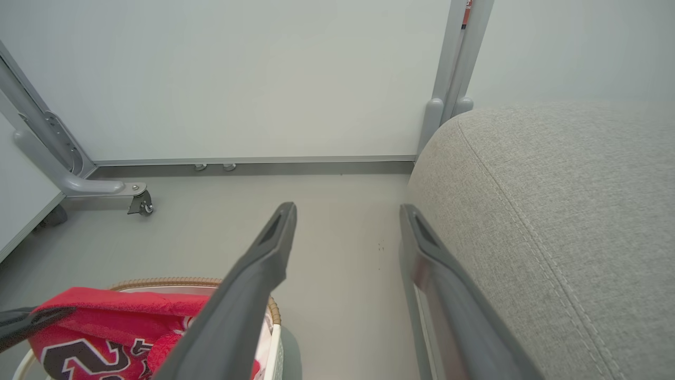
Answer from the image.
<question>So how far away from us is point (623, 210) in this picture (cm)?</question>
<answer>18.3</answer>
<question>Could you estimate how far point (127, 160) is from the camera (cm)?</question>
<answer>72.1</answer>
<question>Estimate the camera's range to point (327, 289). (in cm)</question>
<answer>50.8</answer>
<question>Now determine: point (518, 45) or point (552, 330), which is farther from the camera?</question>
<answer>point (518, 45)</answer>
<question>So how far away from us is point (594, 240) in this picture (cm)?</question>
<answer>17.6</answer>
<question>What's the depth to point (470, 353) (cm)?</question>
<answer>5.6</answer>
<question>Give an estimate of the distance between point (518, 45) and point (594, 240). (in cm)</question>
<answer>51.2</answer>
